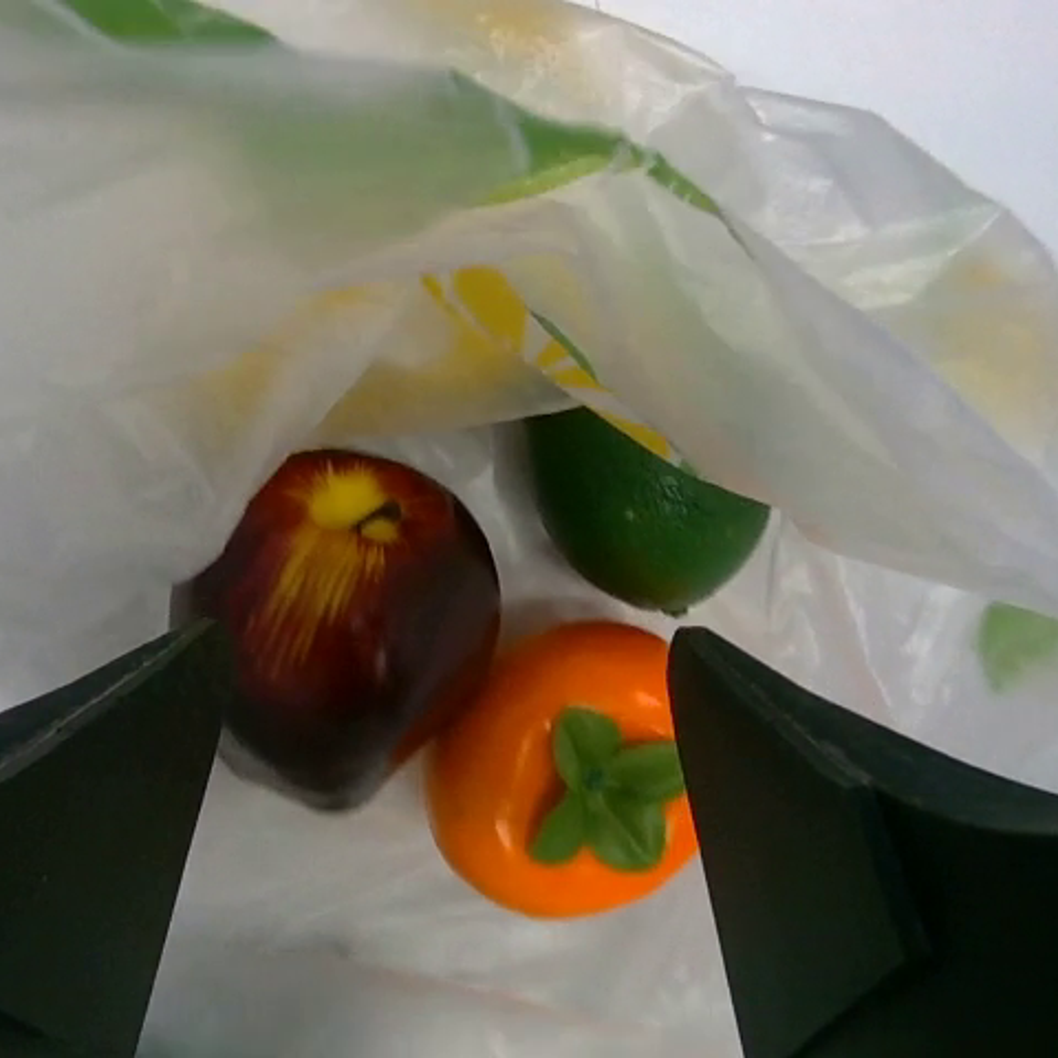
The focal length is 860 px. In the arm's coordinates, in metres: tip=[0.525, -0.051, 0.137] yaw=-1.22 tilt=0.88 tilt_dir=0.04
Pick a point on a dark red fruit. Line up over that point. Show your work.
Dark red fruit: at (353, 618)
Going straight down, the gripper lands at: (406, 617)
Offset right in the picture ≈ -0.010 m
Offset up in the picture ≈ 0.001 m
Picture right, in the arm's axes = (cos(yaw), sin(yaw)) = (cos(-1.22), sin(-1.22)) = (0.344, -0.939)
Picture up, in the arm's axes = (-sin(yaw), cos(yaw)) = (0.939, 0.344)
Move = offset right · picture right + offset up · picture up = -0.010 · (0.344, -0.939) + 0.001 · (0.939, 0.344) = (-0.003, 0.010) m
New position = tip + move = (0.525, -0.051) + (-0.003, 0.010) = (0.522, -0.041) m
Distance to move = √((-0.003)² + 0.010²) = 0.010 m
Lined up to begin with (within 0.02 m)? 0.010 < 0.02, so yes
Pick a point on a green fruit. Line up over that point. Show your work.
Green fruit: at (644, 512)
Going straight down, the gripper lands at: (406, 617)
Offset right in the picture ≈ 0.066 m
Offset up in the picture ≈ 0.021 m
Picture right, in the arm's axes = (cos(yaw), sin(yaw)) = (cos(-1.22), sin(-1.22)) = (0.344, -0.939)
Picture up, in the arm's axes = (-sin(yaw), cos(yaw)) = (0.939, 0.344)
Move = offset right · picture right + offset up · picture up = 0.066 · (0.344, -0.939) + 0.021 · (0.939, 0.344) = (0.042, -0.055) m
New position = tip + move = (0.525, -0.051) + (0.042, -0.055) = (0.567, -0.106) m
Distance to move = √(0.042² + (-0.055)²) = 0.069 m
Lined up to begin with (within 0.02 m)? 0.069 ≥ 0.02, so no
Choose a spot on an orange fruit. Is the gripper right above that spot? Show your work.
Orange fruit: at (567, 770)
Going straight down, the gripper lands at: (406, 617)
Offset right in the picture ≈ 0.050 m
Offset up in the picture ≈ -0.046 m
Picture right, in the arm's axes = (cos(yaw), sin(yaw)) = (cos(-1.22), sin(-1.22)) = (0.344, -0.939)
Picture up, in the arm's axes = (-sin(yaw), cos(yaw)) = (0.939, 0.344)
Move = offset right · picture right + offset up · picture up = 0.050 · (0.344, -0.939) + (-0.046) · (0.939, 0.344) = (-0.026, -0.063) m
New position = tip + move = (0.525, -0.051) + (-0.026, -0.063) = (0.499, -0.114) m
Distance to move = √((-0.026)² + (-0.063)²) = 0.068 m
Lined up (within 0.02 m)? 0.068 ≥ 0.02, so no
